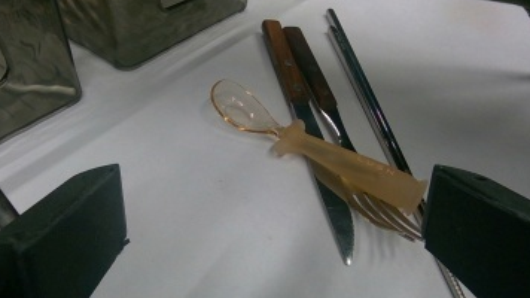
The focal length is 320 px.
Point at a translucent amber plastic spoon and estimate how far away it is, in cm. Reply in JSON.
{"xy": [369, 175], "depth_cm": 16.9}
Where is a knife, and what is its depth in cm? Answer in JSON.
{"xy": [291, 81], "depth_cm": 22.2}
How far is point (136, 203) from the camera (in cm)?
15.6
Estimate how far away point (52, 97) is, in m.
0.18
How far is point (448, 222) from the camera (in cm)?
7.8
